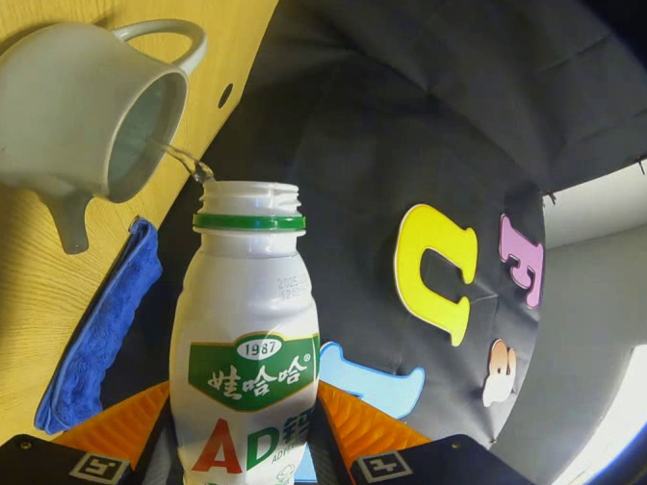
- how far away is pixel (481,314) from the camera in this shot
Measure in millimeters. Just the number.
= 687
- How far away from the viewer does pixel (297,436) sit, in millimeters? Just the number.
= 98
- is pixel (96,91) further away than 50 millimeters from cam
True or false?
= True
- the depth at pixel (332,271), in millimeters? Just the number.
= 538
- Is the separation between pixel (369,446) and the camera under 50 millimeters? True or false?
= False
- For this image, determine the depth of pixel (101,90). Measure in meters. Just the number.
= 0.063
